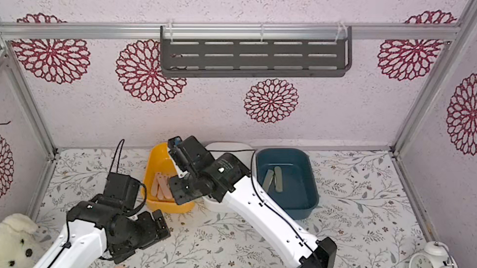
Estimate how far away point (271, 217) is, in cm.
64.1
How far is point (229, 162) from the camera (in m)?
0.676
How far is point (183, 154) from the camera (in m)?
0.718
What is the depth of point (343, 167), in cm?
119.1
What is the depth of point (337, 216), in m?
1.070
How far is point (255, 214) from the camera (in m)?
0.645
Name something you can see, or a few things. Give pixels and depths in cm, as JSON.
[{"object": "dark teal storage box", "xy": [295, 165], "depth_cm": 117.2}]
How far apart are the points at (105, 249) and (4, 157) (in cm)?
60.0
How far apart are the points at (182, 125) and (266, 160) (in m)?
0.301
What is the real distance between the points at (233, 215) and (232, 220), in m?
0.022
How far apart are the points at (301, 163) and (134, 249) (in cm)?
62.6
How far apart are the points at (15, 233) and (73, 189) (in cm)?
34.4
